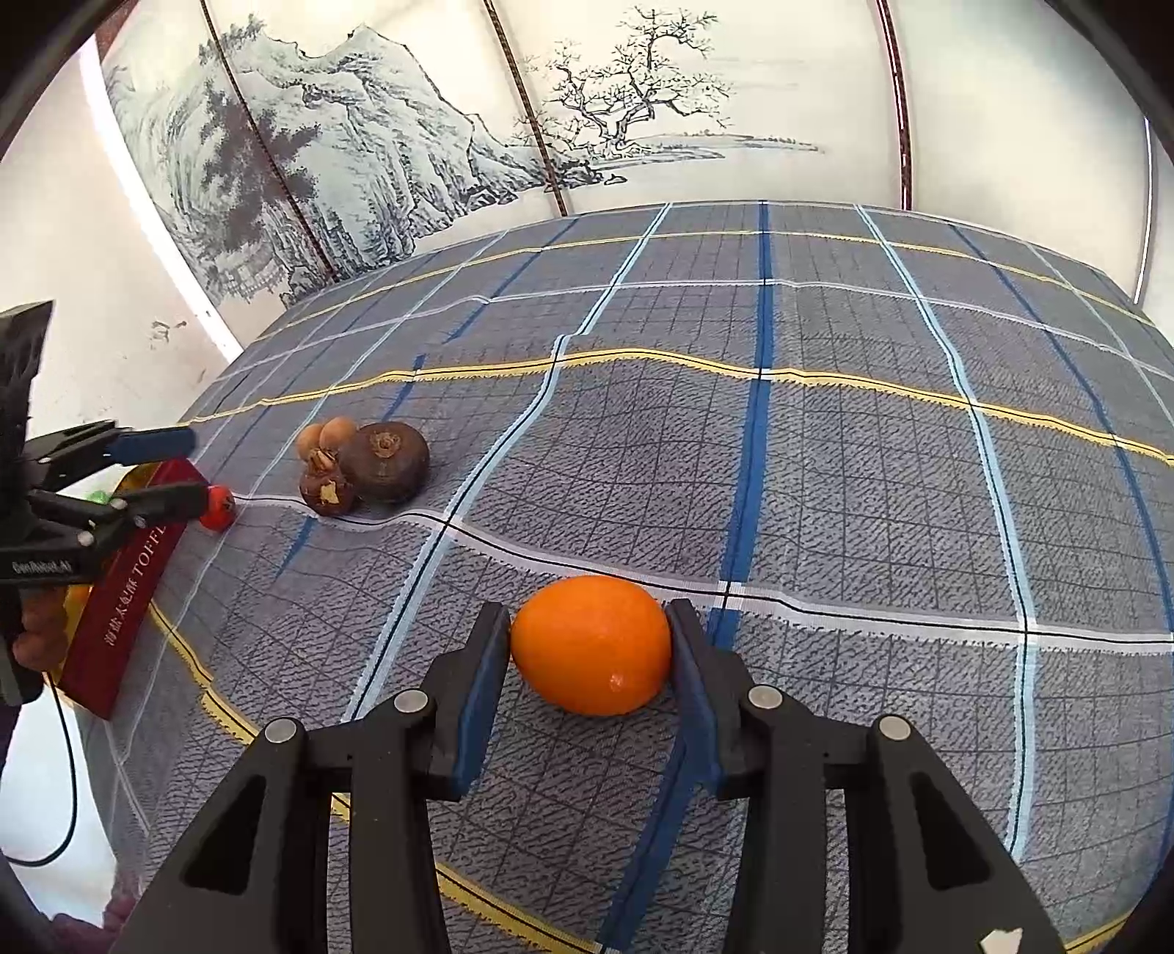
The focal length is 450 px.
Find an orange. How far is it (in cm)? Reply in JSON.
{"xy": [588, 641], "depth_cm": 9.9}
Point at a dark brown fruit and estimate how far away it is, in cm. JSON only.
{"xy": [385, 459], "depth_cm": 18.4}
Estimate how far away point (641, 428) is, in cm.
18.3
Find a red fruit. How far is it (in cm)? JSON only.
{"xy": [218, 518], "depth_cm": 22.9}
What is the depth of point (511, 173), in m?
0.545
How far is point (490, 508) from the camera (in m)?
0.172
